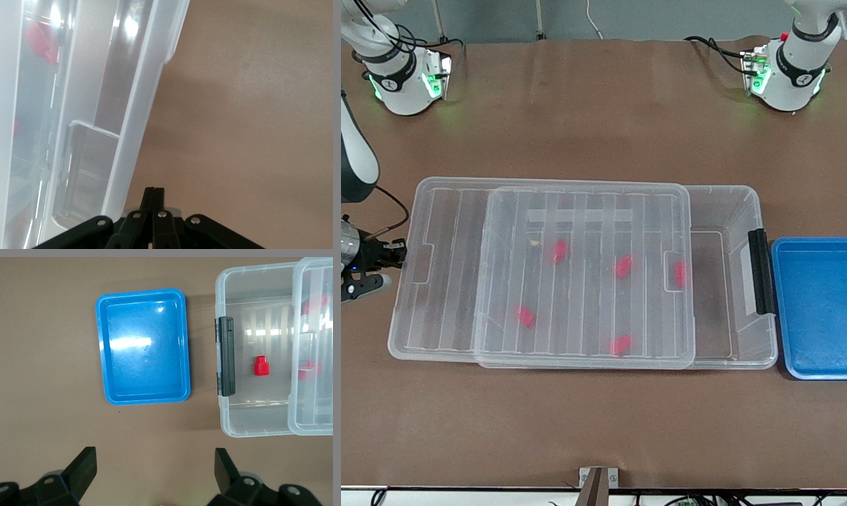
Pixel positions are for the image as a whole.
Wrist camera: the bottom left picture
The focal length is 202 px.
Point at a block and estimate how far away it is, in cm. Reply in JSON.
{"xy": [261, 366], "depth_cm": 58.4}
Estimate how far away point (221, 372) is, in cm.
46.3
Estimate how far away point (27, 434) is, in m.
0.678
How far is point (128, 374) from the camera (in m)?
0.637
